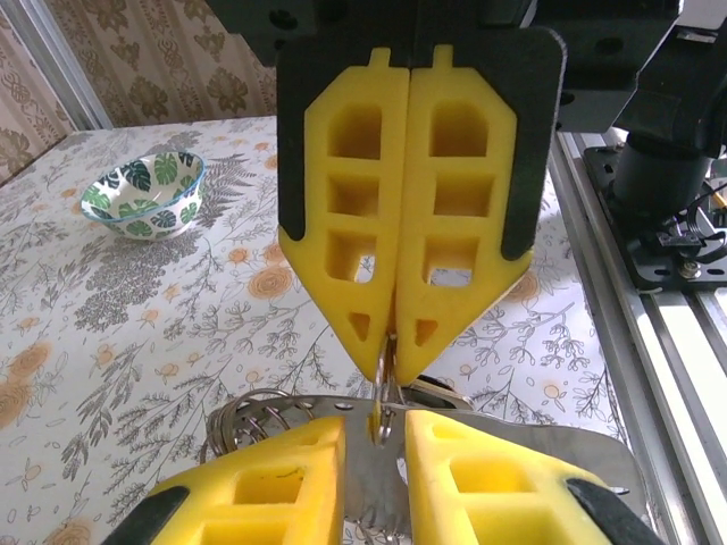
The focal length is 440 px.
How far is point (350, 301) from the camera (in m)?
0.091
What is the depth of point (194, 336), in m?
0.352
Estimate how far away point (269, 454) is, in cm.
7.3
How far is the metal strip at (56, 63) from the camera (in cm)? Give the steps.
True span ~ 5.5 cm
Edge pixels: (42, 72), (73, 53)
Apparent span = sqrt((73 - 42)**2 + (72 - 53)**2) = 36 px
Depth = focal length * true span / apparent span = 440 * 5.5 / 36 = 67.2 cm
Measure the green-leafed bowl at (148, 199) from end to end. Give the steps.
True span ~ 11.5 cm
Edge pixels: (81, 207), (199, 190)
Apparent span = sqrt((199 - 81)**2 + (207 - 190)**2) = 119 px
